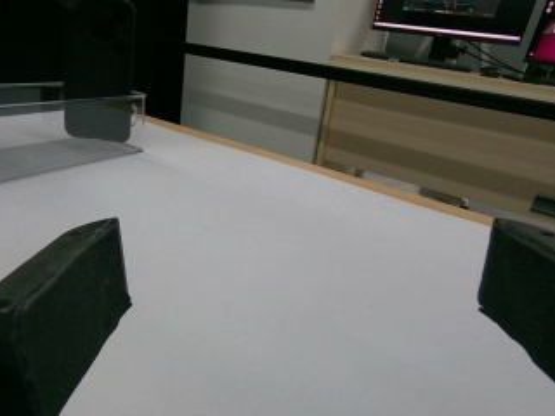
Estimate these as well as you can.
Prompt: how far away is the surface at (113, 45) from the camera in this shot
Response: 17.3 inches

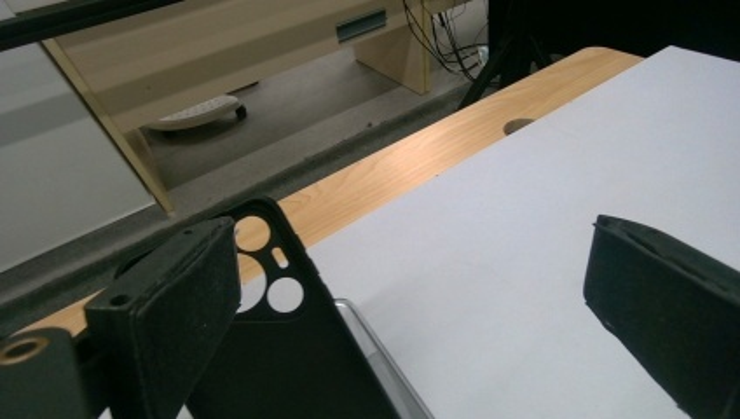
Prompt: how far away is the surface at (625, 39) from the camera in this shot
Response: 44.6 inches

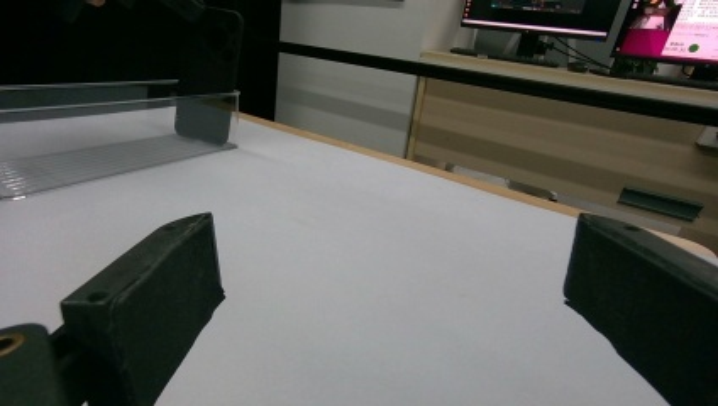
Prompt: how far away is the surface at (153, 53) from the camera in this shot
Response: 38.5 inches

